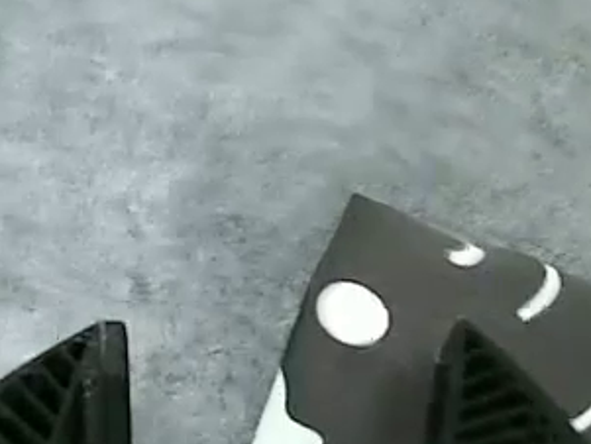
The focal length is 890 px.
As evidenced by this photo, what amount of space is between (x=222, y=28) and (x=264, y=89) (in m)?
0.01

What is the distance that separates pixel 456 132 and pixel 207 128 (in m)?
0.05

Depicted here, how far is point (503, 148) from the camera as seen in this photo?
17.0 cm

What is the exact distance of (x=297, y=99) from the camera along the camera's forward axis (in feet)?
0.52

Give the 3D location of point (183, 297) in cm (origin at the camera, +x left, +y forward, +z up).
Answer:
(2.0, 15.9, -1.4)

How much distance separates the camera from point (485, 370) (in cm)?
12.1

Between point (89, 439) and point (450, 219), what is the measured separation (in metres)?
0.08

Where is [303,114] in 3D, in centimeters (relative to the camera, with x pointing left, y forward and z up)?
(-0.1, 16.0, 1.9)

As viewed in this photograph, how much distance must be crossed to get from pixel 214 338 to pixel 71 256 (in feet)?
0.10

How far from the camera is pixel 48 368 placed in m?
0.12

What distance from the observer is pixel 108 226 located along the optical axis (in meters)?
0.15

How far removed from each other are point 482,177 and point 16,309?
0.286 feet

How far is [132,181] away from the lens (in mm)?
153

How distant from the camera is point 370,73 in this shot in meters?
0.16

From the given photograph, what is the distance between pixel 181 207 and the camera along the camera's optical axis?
157 mm

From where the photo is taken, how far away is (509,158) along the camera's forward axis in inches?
6.69

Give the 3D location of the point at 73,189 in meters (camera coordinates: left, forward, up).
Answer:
(0.038, 0.151, 0.006)
